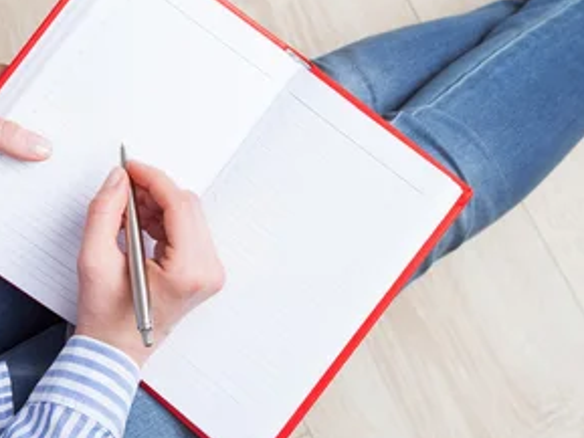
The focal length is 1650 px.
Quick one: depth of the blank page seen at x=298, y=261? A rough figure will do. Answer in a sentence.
The photo places the blank page seen at x=298, y=261 at a depth of 1056mm.
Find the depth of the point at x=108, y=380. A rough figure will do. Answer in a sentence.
Seen from the camera, the point at x=108, y=380 lies at a depth of 989mm.
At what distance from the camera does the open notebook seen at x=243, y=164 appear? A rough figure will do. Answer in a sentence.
As far as I can tell, the open notebook seen at x=243, y=164 is 1054mm from the camera.
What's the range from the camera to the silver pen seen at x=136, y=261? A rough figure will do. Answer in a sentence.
The silver pen seen at x=136, y=261 appears at a camera distance of 992mm.
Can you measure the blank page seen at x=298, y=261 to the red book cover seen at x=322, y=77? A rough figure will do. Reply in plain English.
Straight-line distance, the blank page seen at x=298, y=261 to the red book cover seen at x=322, y=77: 119mm.
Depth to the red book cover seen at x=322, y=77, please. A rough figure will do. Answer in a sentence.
The camera sees the red book cover seen at x=322, y=77 at a depth of 1044mm.
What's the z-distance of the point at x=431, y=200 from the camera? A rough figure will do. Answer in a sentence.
The point at x=431, y=200 has a depth from the camera of 1049mm.
